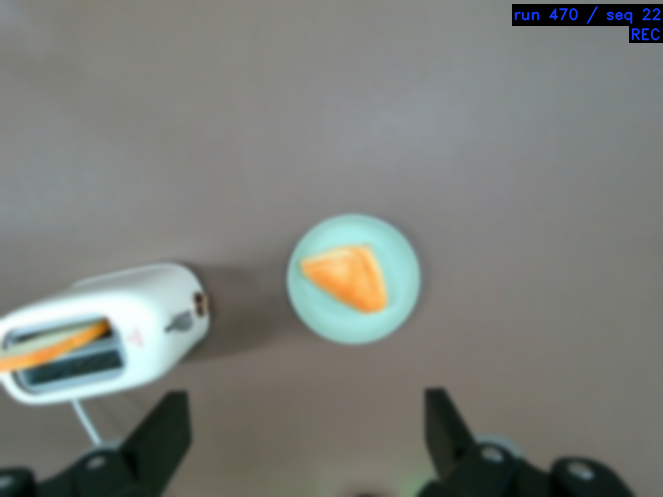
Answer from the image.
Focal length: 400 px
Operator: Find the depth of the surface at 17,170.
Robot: 61.4 centimeters
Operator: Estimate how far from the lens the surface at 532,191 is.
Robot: 60.0 centimeters
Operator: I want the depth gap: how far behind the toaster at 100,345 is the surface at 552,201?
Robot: 11.1 centimeters
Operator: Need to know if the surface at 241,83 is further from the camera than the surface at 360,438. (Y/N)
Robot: N
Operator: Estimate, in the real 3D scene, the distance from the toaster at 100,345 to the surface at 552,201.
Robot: 65.9 centimeters
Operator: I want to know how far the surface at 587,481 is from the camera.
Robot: 8.3 centimeters
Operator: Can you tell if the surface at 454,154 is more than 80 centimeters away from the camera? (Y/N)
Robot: N
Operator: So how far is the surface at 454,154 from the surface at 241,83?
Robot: 33.1 centimeters
